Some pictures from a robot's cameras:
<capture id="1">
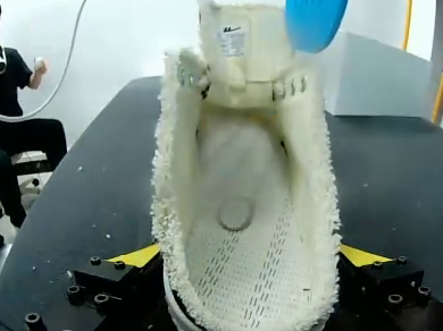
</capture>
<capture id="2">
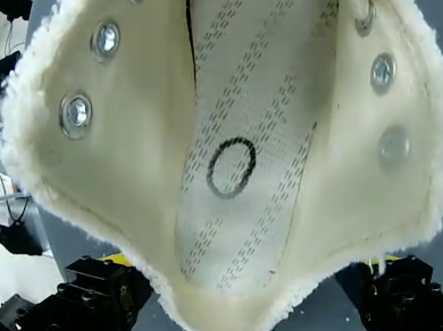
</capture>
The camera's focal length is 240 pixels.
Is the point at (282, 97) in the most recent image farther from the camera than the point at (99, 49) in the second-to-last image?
no
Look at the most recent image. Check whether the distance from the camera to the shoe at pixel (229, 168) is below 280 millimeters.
yes
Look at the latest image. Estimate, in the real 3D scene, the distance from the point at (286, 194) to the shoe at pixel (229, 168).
34 millimeters
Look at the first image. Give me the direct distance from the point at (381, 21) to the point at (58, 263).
2196 millimeters
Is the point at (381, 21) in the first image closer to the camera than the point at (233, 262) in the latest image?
no
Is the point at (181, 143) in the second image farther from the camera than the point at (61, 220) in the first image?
no
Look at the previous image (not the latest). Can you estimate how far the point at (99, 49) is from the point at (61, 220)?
1494 millimeters
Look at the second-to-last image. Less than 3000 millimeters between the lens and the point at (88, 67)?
yes
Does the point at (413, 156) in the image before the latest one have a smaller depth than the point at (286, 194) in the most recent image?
no
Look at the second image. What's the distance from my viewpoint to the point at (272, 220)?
126 millimeters
